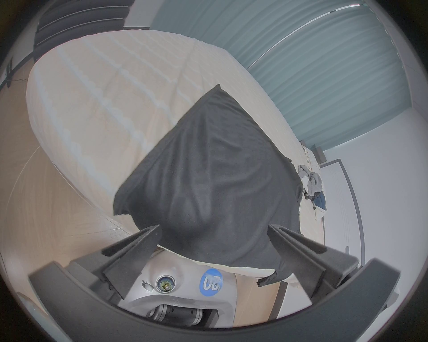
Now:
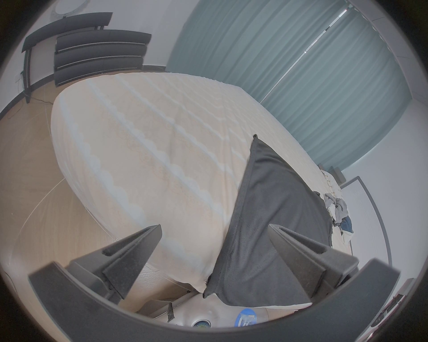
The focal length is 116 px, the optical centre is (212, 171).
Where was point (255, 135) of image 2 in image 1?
[217, 85]
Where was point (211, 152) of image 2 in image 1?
[149, 90]
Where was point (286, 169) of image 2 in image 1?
[250, 124]
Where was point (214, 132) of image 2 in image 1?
[163, 75]
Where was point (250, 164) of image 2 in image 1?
[199, 107]
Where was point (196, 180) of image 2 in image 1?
[122, 110]
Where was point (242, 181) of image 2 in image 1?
[179, 118]
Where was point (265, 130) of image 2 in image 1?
[237, 87]
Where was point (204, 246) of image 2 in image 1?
[113, 166]
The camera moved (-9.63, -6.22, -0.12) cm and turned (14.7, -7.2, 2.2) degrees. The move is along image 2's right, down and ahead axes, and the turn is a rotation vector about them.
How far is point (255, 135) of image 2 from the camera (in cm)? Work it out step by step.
In image 1: (217, 85)
Lens distortion: too large to triangulate
Depth by eye: about 38.2 cm
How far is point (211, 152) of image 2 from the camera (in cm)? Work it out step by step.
In image 1: (149, 90)
Lens distortion: too large to triangulate
Depth by eye: about 22.1 cm
